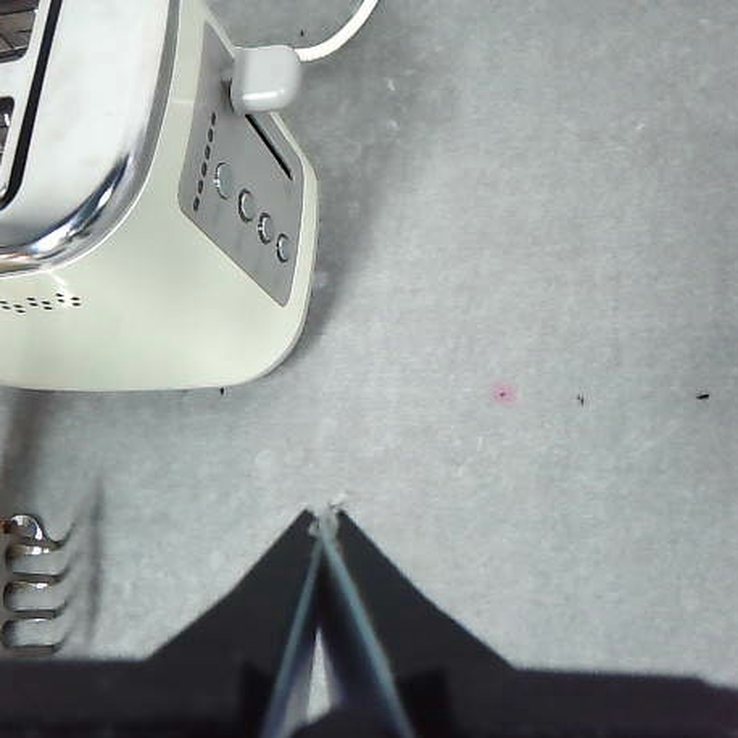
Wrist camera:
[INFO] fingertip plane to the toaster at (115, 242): 138mm
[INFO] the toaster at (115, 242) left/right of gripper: left
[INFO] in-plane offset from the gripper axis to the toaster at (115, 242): left 76mm and up 27mm
